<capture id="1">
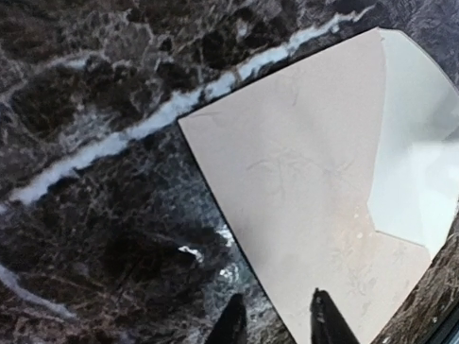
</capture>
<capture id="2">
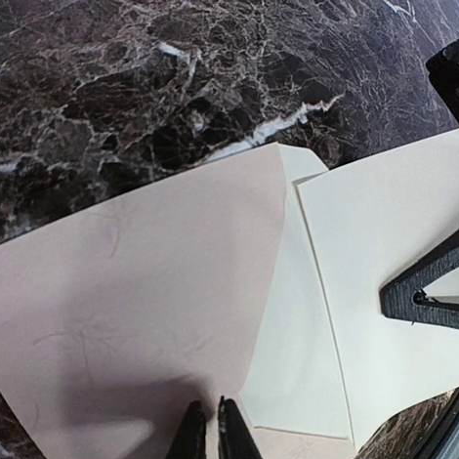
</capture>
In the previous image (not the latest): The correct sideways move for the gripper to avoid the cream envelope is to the left.
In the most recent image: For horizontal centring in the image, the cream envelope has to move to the right.
